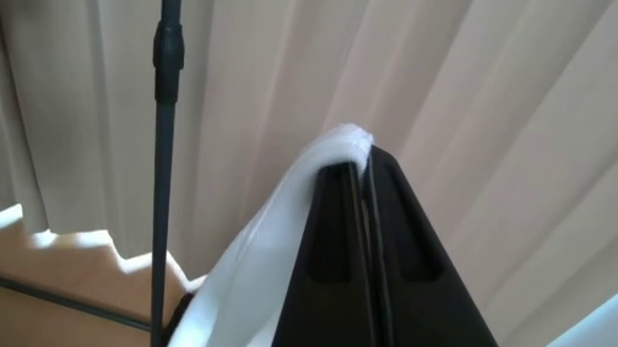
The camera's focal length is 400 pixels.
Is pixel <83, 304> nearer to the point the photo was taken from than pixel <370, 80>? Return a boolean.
false
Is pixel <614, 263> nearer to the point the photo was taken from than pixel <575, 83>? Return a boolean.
false
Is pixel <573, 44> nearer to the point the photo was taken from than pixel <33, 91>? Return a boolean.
true
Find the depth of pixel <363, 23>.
69.0 centimeters
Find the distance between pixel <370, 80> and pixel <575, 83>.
34.3 centimeters
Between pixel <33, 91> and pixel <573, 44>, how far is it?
104.4 centimeters
